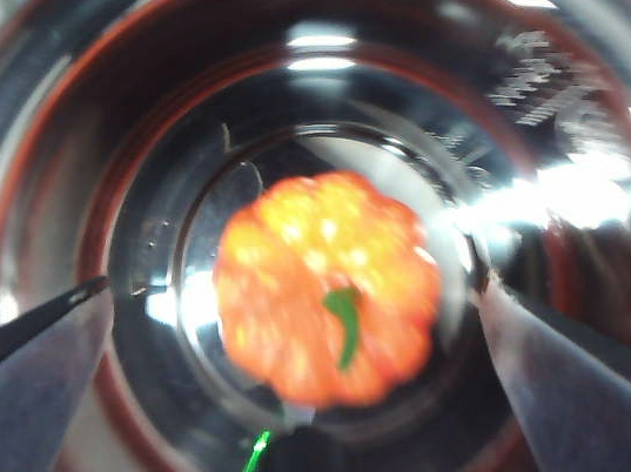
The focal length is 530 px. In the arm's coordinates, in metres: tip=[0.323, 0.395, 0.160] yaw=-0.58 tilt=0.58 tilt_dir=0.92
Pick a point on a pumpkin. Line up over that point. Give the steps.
Pumpkin: at (324, 284)
Spot straight below the gripper: (293, 292)
Gap right in the image: about 0.009 m
Gap up in the image: about 0.002 m
Image right, in the arm's axes = (cos(yaw), sin(yaw)) = (cos(-0.58), sin(-0.58)) = (0.836, -0.548)
Image up, in the arm's axes = (-sin(yaw), cos(yaw)) = (0.548, 0.836)
Move = gap right * image right + gap up * image up = 0.009 * (0.836, -0.548) + 0.002 * (0.548, 0.836) = (0.009, -0.003) m
Goal = tip + move = (0.323, 0.395) + (0.009, -0.003) = (0.332, 0.392) m
Distance to move = sqrt(0.009^2 + (-0.003)^2) = 0.009 m
Lined up to begin with (within 0.02 m)? 0.009 < 0.02, so yes
